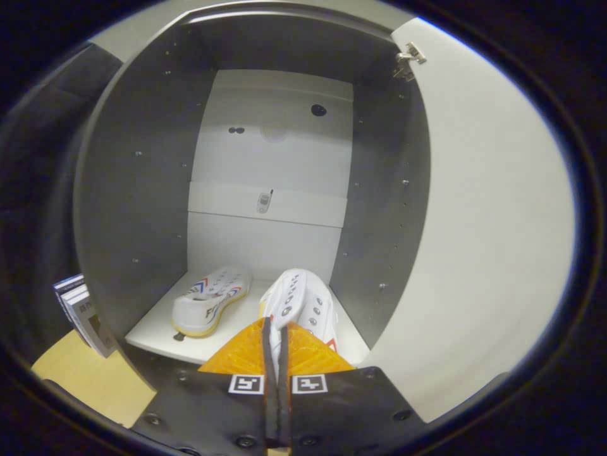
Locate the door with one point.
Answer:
(488, 221)

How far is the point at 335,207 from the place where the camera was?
458 mm

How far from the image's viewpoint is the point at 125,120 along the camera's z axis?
140 millimetres

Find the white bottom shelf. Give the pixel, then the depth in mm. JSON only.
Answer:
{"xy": [153, 332], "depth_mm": 191}

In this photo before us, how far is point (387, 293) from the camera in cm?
25.0

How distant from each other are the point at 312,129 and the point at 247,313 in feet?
1.478

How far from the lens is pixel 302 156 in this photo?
431mm

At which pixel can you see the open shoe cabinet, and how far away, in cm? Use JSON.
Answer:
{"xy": [146, 190], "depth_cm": 23.2}

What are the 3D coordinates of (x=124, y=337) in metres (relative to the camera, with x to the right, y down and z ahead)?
(-0.233, 0.168, 0.158)

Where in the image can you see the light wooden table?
(83,380)

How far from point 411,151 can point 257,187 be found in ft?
1.020

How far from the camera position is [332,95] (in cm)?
41.6

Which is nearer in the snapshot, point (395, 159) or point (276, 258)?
point (395, 159)

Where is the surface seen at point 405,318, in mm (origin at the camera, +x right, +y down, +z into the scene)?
(117, 111, 190)

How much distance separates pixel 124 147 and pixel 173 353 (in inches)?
11.74

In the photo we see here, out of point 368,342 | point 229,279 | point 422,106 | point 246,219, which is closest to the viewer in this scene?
point 422,106

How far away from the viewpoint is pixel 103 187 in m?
0.139

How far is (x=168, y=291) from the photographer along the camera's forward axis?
31.5 cm

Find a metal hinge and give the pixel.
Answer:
[404, 58]

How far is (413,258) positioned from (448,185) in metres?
0.101

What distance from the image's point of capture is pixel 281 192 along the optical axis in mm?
435
